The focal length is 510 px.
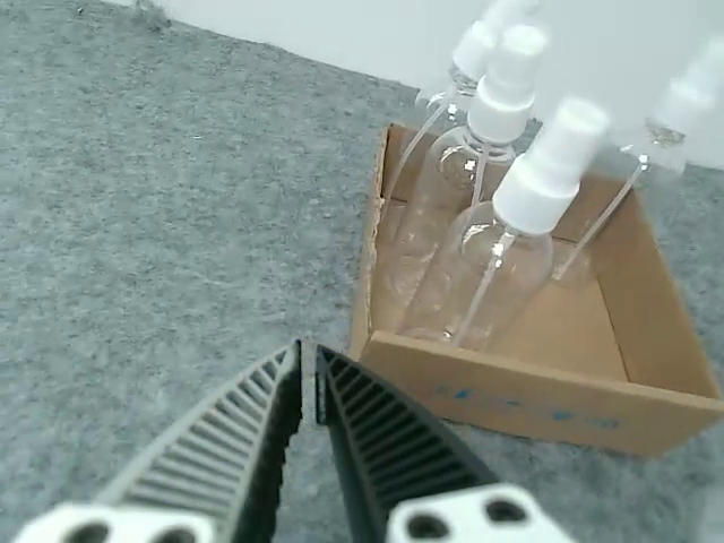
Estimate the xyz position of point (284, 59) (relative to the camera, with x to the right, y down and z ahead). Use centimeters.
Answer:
(-5.0, -14.5, 34.4)

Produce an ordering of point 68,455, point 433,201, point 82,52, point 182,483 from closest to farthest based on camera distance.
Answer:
point 182,483 < point 68,455 < point 433,201 < point 82,52

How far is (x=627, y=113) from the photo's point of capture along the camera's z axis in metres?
0.373

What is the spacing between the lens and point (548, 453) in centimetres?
21.3

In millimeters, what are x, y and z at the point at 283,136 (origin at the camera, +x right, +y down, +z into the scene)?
(-45, -82, 301)

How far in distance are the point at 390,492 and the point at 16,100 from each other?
0.310m

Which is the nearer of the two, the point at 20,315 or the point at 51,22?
the point at 20,315

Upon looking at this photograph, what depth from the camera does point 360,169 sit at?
0.975 feet

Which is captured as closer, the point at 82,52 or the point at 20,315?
the point at 20,315

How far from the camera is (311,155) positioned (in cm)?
29.5

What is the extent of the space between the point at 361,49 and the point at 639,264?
9.41 inches

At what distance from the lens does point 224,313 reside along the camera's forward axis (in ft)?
0.743

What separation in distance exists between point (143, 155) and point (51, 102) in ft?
0.219

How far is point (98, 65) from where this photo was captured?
0.311 m

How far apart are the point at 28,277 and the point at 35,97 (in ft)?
0.411

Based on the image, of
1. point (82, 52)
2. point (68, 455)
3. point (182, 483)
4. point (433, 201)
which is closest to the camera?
point (182, 483)

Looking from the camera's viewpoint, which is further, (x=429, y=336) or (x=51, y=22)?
(x=51, y=22)

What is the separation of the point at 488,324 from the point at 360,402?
12.1 cm

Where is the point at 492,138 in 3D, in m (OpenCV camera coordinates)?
(0.053, -0.054, 0.202)

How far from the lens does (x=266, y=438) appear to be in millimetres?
94

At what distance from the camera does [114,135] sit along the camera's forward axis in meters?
0.279

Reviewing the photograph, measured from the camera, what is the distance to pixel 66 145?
10.62 inches

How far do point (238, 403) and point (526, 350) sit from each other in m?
0.183
